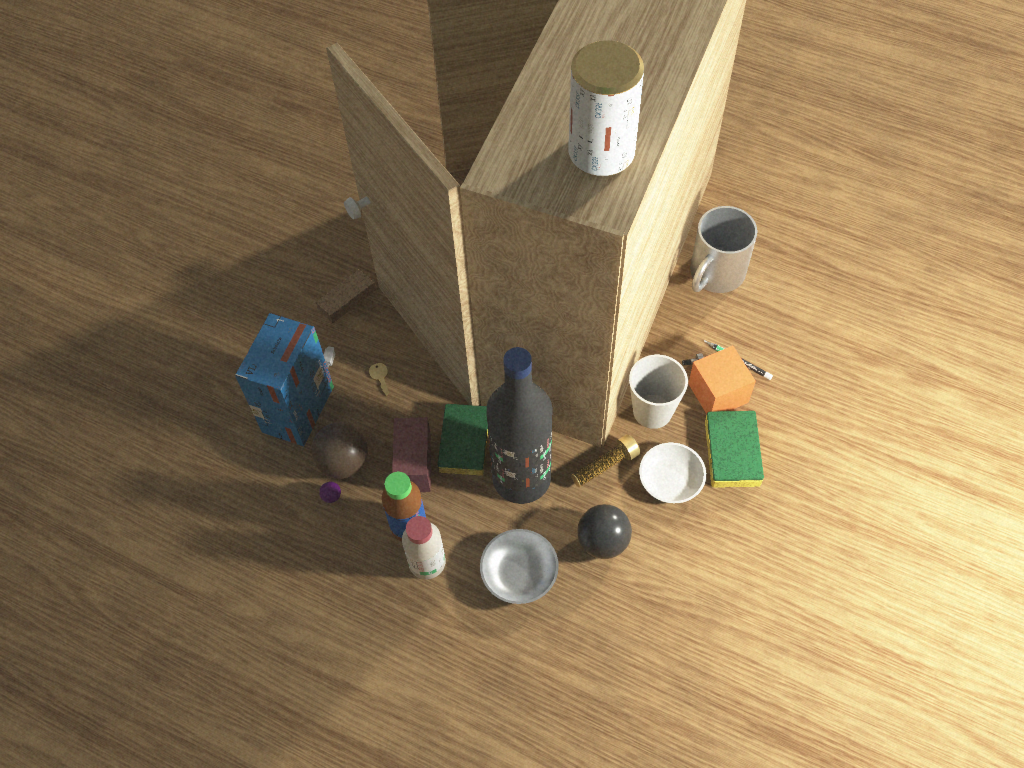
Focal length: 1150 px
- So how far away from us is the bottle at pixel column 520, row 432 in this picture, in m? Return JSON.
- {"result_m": 1.29}
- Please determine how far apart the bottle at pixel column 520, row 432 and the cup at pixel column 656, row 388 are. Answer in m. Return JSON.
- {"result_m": 0.29}
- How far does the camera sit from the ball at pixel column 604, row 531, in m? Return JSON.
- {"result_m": 1.37}
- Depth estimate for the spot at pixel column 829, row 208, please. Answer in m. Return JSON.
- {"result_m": 1.68}
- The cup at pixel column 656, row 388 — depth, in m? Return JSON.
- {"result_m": 1.52}
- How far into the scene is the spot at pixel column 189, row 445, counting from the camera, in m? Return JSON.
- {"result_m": 1.51}
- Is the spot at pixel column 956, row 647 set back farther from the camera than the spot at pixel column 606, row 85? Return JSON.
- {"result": true}
